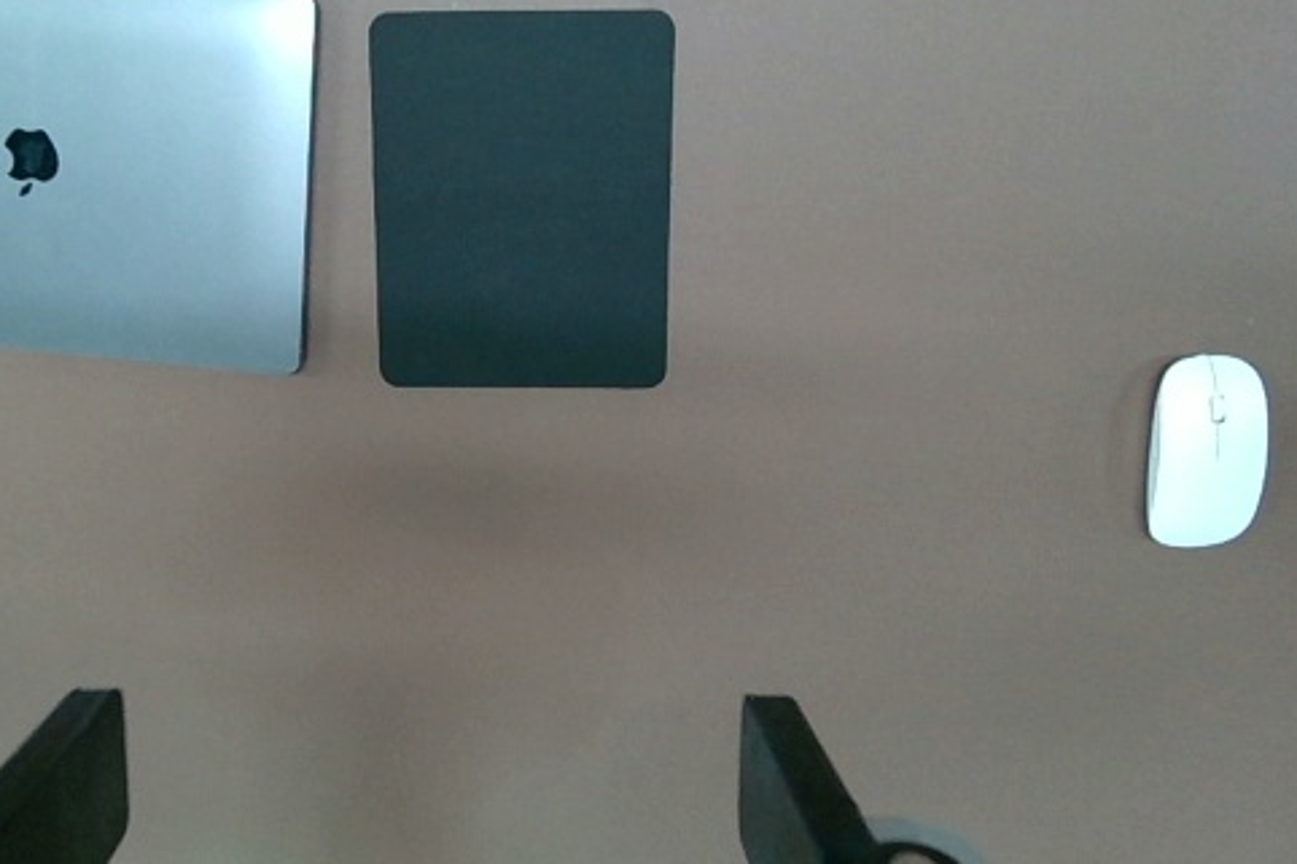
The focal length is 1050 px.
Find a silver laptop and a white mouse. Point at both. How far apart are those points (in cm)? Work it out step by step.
Silver laptop: pixel (28, 157), depth ≈ 57.3 cm
White mouse: pixel (1212, 407), depth ≈ 56.6 cm
Offset in the image plane ≈ 66.5 cm
Depth offset = 57.3 − 56.6 = 0.7 cm
Total distance = √(offset in the image plane² + depth offset²) = √(66.5² + 0.7²) = 66.5 cm
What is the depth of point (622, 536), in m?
0.616
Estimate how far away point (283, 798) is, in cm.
66.7
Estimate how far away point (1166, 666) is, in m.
0.618
